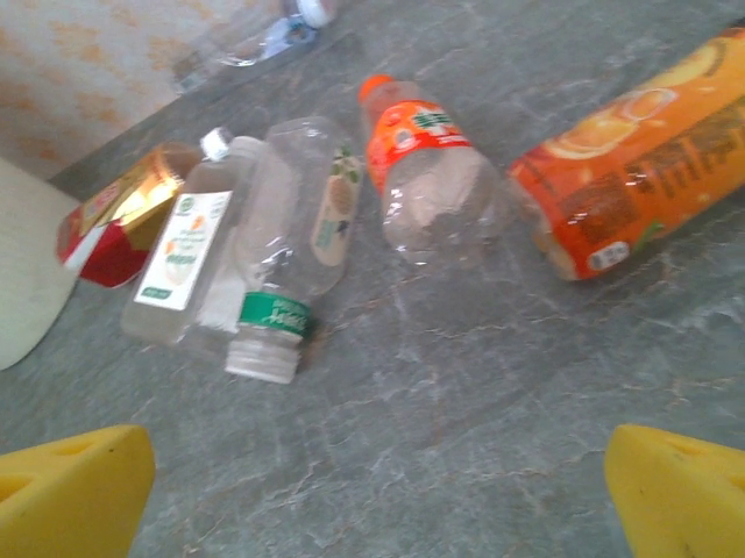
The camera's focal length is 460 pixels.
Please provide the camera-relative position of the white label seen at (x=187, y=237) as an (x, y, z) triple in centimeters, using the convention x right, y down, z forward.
-13.2, -2.6, 31.7

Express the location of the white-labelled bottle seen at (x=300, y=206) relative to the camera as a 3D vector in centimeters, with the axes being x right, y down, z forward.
-4.5, -4.1, 26.8

